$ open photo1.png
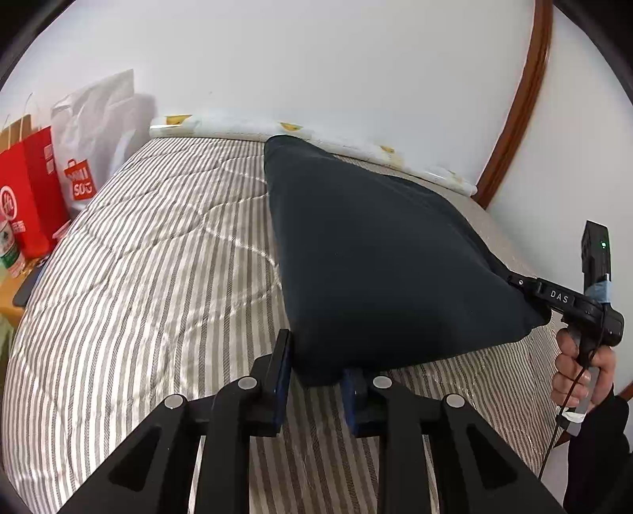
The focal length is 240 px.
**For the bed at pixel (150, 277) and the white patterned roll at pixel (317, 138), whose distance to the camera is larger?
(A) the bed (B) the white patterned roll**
(B) the white patterned roll

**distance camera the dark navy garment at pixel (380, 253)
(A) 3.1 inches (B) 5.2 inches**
(B) 5.2 inches

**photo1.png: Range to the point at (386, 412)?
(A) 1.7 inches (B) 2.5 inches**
(B) 2.5 inches

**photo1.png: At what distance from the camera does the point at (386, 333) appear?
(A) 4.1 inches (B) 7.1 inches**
(A) 4.1 inches

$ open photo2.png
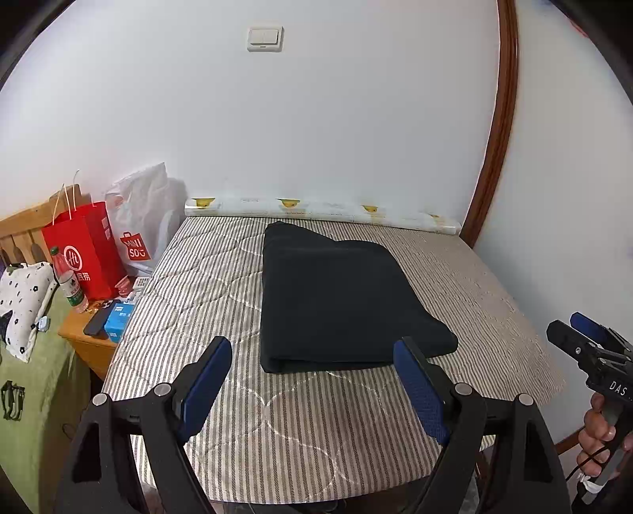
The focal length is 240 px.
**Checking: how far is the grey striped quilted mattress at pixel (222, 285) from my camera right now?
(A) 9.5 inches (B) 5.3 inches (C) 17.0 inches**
(C) 17.0 inches

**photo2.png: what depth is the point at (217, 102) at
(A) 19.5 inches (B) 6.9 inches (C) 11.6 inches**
(A) 19.5 inches

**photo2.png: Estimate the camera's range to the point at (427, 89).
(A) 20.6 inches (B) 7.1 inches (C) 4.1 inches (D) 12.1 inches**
(A) 20.6 inches

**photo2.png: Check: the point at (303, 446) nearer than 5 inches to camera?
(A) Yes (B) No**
(B) No

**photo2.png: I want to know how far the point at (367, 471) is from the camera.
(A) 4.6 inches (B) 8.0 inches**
(B) 8.0 inches

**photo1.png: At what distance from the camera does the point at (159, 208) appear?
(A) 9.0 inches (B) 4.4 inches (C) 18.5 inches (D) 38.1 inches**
(A) 9.0 inches

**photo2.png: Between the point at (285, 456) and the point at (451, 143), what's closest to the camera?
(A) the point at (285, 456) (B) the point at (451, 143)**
(A) the point at (285, 456)

